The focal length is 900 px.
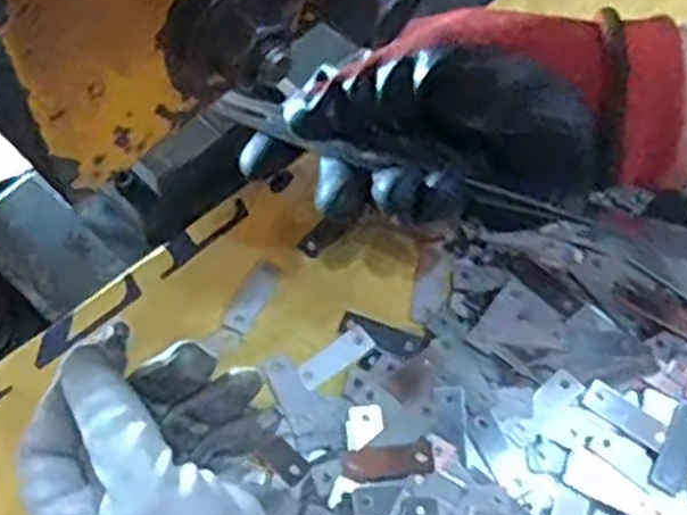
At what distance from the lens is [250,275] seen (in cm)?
38.3

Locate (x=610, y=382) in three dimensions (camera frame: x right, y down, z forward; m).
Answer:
(0.104, 0.049, 0.359)

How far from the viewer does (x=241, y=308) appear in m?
0.38

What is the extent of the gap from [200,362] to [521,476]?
136 mm

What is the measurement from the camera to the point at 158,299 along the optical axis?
0.37 metres

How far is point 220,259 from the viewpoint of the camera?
38.4cm

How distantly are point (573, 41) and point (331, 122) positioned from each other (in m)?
0.09

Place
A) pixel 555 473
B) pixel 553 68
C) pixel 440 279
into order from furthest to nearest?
pixel 440 279 → pixel 555 473 → pixel 553 68

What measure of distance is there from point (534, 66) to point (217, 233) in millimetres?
152

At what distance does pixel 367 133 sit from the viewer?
339 mm

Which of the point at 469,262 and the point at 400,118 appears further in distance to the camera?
the point at 469,262

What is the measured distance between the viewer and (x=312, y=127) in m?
0.34

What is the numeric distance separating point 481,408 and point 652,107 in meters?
0.13

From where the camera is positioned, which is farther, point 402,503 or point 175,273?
point 175,273

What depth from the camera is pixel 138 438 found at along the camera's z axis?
0.26m

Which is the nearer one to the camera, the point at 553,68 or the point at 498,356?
the point at 553,68

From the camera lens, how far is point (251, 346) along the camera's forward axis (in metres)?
0.37

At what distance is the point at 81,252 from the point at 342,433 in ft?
0.43

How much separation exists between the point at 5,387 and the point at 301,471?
12.1cm

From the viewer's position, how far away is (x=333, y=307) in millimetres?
382

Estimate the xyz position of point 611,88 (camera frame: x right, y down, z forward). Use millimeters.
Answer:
(89, -57, 307)

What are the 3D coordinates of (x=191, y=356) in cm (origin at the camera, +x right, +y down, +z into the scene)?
(-4.8, 3.2, 28.3)

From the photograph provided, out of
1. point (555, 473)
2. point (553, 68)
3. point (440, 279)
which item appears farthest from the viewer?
point (440, 279)
